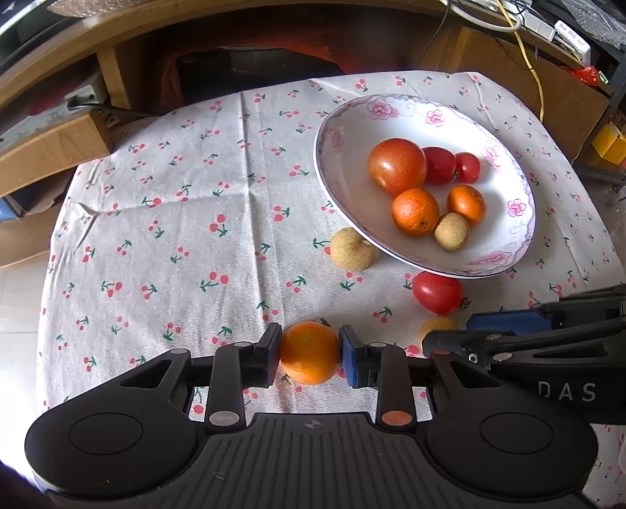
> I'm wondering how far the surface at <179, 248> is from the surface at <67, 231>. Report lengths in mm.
125mm
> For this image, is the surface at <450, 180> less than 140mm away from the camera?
No
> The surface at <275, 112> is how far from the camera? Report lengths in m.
0.262m
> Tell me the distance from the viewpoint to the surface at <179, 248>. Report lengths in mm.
192mm
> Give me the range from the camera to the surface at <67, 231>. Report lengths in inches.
7.5in
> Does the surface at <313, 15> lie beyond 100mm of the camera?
Yes
